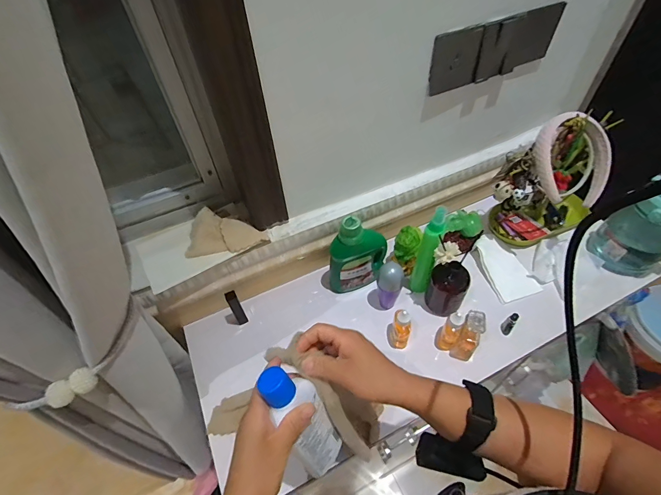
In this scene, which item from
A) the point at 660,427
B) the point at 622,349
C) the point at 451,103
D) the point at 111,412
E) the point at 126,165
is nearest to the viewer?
the point at 111,412

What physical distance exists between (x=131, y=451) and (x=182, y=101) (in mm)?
549

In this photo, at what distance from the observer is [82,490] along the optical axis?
1236 mm

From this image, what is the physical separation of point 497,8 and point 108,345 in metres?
0.705

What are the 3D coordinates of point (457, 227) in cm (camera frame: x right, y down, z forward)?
(25.7, -4.1, 70.2)

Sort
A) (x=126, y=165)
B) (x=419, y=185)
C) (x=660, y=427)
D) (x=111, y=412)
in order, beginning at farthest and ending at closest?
(x=660, y=427) > (x=419, y=185) > (x=126, y=165) > (x=111, y=412)

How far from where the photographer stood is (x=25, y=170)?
217mm

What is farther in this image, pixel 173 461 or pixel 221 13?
pixel 173 461

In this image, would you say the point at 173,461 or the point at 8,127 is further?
the point at 173,461

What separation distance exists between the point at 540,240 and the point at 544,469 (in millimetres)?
531

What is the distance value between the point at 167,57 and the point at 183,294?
365 mm

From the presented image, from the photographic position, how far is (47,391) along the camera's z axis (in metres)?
0.374

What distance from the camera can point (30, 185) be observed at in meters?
0.225

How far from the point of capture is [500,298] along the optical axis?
67.1 centimetres

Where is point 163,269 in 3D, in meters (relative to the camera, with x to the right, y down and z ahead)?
(-0.284, 0.038, 0.586)

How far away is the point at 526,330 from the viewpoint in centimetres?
64.5

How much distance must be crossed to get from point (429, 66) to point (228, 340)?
0.585m

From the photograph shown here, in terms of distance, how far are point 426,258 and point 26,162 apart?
54.3 cm

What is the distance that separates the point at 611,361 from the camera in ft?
2.808

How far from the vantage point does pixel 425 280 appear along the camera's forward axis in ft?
2.123

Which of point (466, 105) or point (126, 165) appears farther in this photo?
point (466, 105)

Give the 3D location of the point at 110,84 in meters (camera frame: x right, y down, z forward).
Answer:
(-0.301, -0.223, 0.474)

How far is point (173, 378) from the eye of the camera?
1.771 feet
